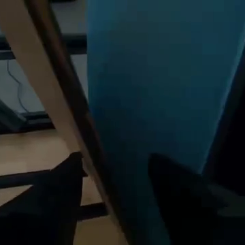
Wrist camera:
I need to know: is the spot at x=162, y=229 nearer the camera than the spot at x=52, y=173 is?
No.
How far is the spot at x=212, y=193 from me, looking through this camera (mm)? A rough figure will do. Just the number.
69
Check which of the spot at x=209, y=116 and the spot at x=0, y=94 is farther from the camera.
spot at x=0, y=94
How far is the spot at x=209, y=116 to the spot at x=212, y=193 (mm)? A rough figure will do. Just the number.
33
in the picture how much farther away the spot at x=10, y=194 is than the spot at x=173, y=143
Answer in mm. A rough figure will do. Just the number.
136
